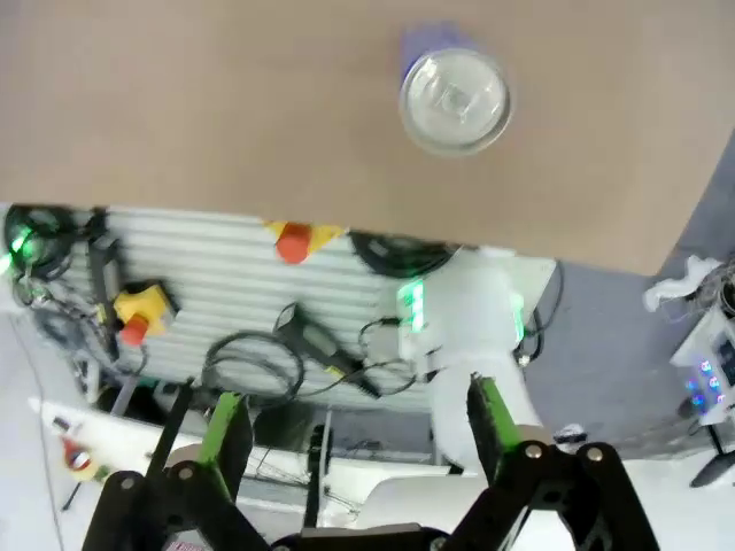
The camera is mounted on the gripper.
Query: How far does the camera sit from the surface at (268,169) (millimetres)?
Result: 342
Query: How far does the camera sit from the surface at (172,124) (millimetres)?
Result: 312
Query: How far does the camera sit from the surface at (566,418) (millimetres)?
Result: 2337
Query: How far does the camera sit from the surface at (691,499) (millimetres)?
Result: 2105
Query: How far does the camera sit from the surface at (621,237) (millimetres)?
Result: 364
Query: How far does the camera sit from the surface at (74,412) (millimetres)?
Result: 768
